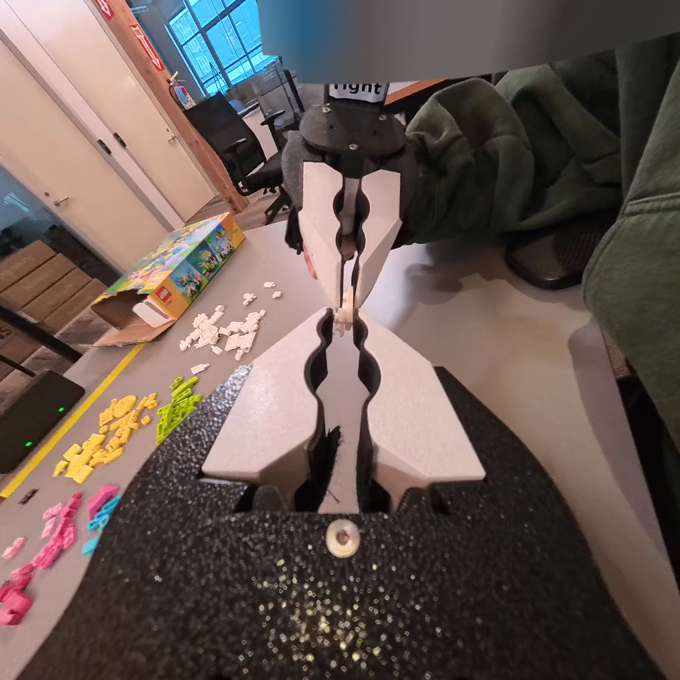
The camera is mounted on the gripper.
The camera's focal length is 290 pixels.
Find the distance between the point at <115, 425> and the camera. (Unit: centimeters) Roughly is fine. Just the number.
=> 34
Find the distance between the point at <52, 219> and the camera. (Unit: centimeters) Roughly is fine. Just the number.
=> 301
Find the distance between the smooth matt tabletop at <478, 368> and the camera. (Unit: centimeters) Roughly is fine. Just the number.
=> 22
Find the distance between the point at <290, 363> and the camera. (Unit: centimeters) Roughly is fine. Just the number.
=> 10
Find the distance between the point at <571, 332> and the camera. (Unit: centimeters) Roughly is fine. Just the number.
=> 21
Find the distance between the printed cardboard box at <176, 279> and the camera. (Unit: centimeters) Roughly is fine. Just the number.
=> 49
